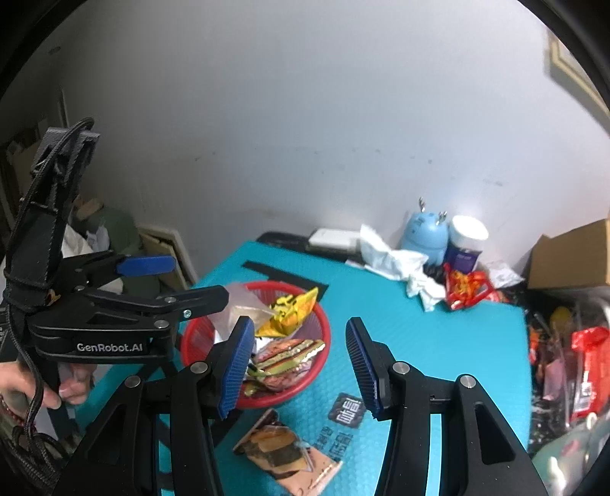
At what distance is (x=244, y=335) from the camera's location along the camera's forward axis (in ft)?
0.332

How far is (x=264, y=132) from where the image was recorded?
0.437 meters

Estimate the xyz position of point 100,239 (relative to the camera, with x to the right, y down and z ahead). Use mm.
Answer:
(-935, -98, 801)

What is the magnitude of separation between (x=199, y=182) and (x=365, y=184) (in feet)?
1.509

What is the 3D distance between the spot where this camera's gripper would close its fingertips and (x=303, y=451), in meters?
0.159

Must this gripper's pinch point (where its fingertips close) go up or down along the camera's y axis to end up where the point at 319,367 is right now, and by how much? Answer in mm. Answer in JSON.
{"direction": "down", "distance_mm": 71}

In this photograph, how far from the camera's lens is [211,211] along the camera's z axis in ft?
2.141

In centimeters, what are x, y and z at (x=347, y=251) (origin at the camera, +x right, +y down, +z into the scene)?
(8.9, -1.7, 44.1)

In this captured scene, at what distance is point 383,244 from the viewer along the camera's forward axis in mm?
385

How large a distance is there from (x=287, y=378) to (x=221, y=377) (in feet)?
0.513

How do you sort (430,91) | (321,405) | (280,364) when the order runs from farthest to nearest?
1. (430,91)
2. (321,405)
3. (280,364)

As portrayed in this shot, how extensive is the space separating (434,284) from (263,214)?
418 millimetres

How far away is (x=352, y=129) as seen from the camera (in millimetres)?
363

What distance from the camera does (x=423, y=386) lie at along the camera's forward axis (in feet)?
0.209

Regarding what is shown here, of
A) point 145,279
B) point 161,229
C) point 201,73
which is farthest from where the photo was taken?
point 145,279

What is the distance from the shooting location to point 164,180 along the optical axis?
67.1cm

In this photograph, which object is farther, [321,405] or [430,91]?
[430,91]

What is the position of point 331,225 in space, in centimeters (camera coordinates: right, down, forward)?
(6.9, -7.6, 50.1)

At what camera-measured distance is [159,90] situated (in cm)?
45.7

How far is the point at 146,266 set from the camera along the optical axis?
17.8 centimetres

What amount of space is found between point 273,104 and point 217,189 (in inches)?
11.15

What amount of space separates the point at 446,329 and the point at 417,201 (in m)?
0.233

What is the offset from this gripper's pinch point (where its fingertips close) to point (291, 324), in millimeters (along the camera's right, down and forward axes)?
(-11, 33, 120)

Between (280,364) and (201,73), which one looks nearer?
(280,364)

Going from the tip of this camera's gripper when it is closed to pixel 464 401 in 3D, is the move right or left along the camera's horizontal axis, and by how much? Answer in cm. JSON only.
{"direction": "right", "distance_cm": 5.3}

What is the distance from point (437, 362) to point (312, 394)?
169 mm
